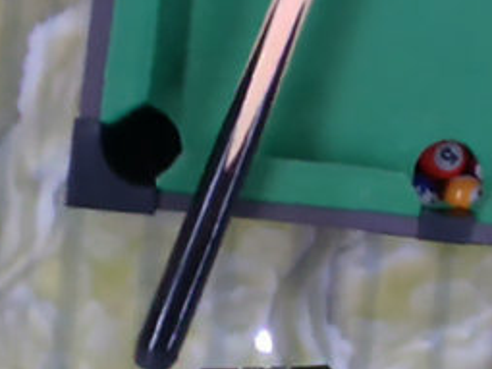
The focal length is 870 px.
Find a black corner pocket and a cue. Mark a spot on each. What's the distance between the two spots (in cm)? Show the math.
Black corner pocket: pixel (141, 145), depth ≈ 39.7 cm
Cue: pixel (172, 312), depth ≈ 37.0 cm
Offset across the image ≈ 7.3 cm
Depth offset = 39.7 − 37.0 = 2.7 cm
Distance = √(offset across the image² + depth offset²) = √(7.3² + 2.7²) = 7.8 cm
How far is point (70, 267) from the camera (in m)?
0.455
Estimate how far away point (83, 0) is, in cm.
45.1
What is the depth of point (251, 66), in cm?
37.5
